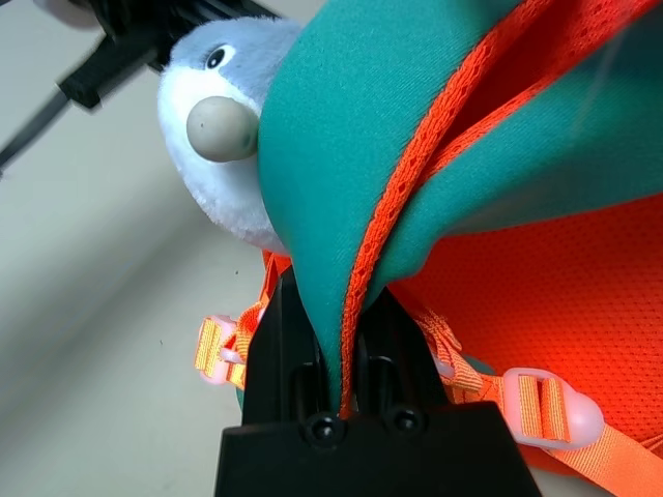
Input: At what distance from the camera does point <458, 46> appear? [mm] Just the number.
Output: 65
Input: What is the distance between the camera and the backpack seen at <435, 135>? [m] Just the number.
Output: 0.068
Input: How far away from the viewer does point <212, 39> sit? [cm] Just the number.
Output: 11.7
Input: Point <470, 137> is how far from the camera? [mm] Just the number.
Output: 69
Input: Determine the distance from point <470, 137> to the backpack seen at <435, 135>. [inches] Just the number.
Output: 0.3
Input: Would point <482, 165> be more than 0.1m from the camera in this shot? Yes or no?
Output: No
